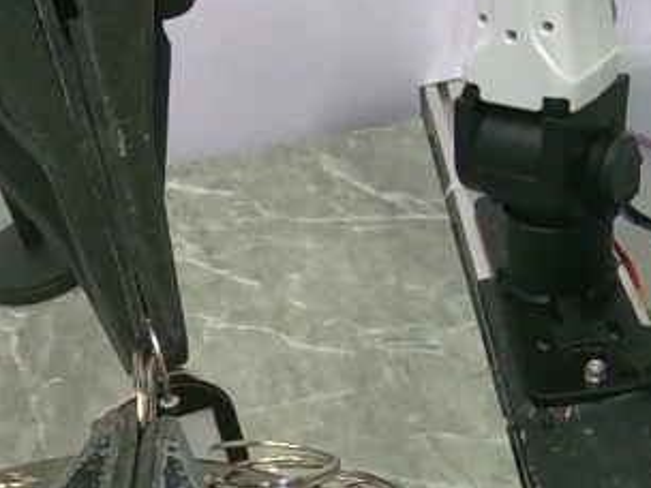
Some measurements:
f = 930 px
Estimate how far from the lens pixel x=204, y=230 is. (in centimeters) Somewhere near 72.4 centimeters.
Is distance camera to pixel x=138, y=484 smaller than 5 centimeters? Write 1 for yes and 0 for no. 0
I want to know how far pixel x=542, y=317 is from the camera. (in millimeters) Somewhere near 568 millimeters.
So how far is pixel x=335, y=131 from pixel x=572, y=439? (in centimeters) Around 42.8 centimeters.
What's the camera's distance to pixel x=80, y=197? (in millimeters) About 146 millimeters from the camera.
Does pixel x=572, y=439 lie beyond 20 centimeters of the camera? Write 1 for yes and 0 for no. 1
